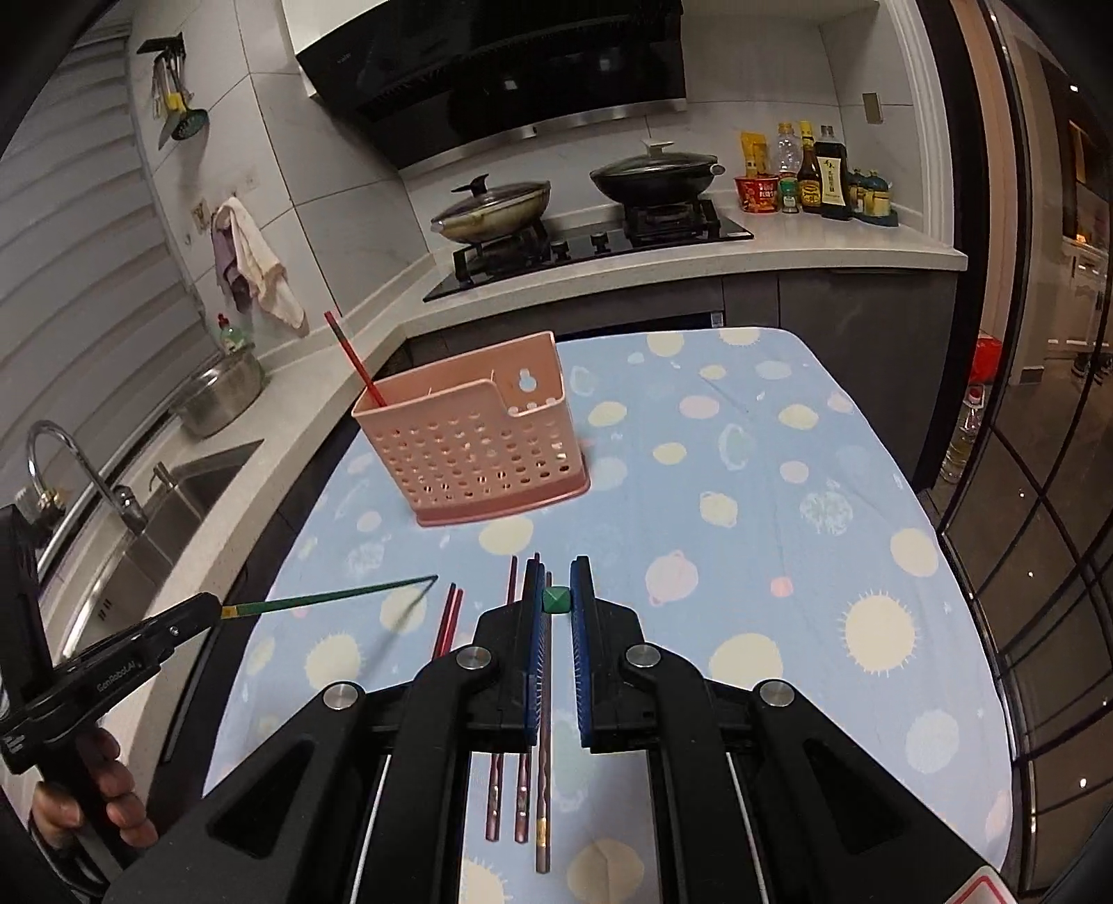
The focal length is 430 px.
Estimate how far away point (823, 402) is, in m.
0.424
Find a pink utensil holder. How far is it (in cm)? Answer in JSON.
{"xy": [473, 434], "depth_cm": 35.9}
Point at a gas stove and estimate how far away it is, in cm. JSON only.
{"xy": [535, 249], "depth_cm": 99.0}
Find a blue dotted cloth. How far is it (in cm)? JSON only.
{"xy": [766, 541], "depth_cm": 31.8}
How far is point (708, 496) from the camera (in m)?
0.370
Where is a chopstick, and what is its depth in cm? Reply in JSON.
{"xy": [376, 393], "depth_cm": 38.4}
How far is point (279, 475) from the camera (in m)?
0.516
